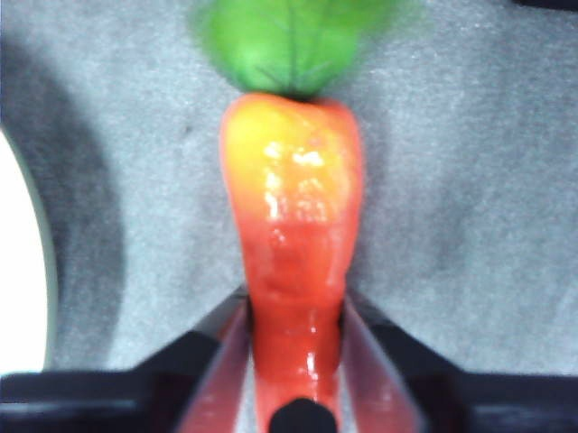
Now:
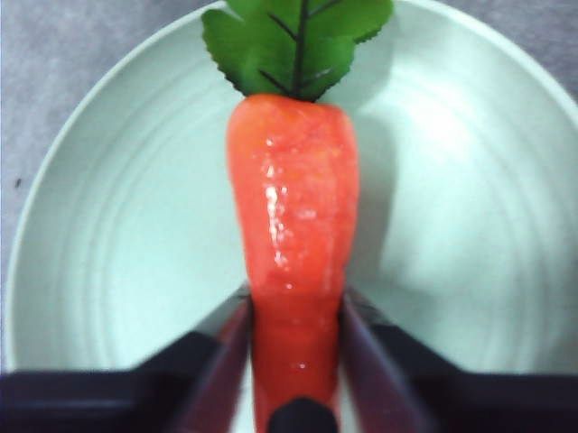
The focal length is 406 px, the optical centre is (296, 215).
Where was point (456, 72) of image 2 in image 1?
out of view
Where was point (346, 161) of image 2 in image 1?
moved
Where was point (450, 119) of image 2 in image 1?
out of view
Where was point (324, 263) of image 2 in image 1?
moved
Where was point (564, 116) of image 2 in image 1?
out of view
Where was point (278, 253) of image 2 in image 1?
moved
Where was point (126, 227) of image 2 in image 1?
out of view
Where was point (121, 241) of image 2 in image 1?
out of view
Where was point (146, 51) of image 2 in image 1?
out of view
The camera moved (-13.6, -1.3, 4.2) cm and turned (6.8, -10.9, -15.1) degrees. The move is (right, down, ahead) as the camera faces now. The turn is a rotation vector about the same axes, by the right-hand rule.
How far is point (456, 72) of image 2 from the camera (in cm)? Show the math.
Same point in image 1: out of view, so can't triangulate
Depth by eye: about 13.1 cm
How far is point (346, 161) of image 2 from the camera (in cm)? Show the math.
Same point in image 1: it moved, so can't triangulate
Depth by eye: about 11.8 cm
